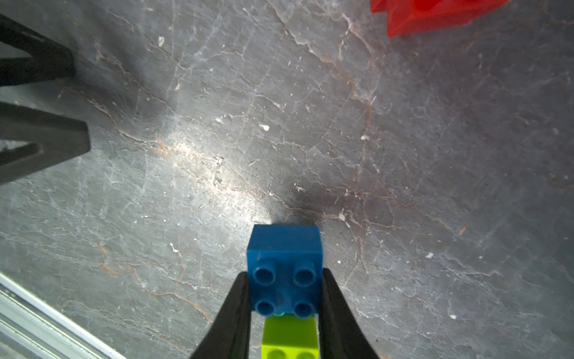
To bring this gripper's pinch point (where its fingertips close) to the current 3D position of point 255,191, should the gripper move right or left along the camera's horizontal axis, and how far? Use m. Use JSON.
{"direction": "left", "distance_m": 0.018}

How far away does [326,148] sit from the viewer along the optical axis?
12.0 cm

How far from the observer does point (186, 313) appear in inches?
6.19

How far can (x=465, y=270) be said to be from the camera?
135 millimetres

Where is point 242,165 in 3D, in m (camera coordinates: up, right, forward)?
(0.005, -0.025, 0.125)

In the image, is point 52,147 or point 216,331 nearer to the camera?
point 216,331

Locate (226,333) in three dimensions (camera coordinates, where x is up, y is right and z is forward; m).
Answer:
(-0.046, -0.017, 0.062)

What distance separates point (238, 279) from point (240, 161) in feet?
0.21

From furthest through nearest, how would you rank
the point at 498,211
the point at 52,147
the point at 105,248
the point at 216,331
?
1. the point at 105,248
2. the point at 498,211
3. the point at 52,147
4. the point at 216,331

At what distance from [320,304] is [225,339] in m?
0.04

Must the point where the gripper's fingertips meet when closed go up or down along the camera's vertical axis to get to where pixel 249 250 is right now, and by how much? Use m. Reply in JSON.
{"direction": "up", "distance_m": 0.020}

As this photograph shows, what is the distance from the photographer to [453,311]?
0.14 meters

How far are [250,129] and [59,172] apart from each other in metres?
0.13

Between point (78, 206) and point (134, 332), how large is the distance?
4.17 inches

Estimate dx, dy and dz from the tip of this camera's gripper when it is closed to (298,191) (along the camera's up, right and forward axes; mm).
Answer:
(41, 10, 32)

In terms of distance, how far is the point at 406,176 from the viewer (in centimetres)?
12.1

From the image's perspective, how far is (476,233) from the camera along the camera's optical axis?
0.420 feet

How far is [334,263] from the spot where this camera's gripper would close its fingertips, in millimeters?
56

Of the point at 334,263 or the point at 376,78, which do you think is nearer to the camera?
the point at 376,78

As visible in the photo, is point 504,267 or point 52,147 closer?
point 52,147

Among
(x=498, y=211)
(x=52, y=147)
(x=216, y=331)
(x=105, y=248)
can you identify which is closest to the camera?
(x=216, y=331)

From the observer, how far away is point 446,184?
4.77 inches

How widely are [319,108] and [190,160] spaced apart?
8.4 cm

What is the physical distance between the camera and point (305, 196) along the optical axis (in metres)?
0.13

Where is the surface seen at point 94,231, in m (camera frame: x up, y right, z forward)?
(-0.038, -0.134, 0.143)

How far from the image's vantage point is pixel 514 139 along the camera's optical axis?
11.3 cm

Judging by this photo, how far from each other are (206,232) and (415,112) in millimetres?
147
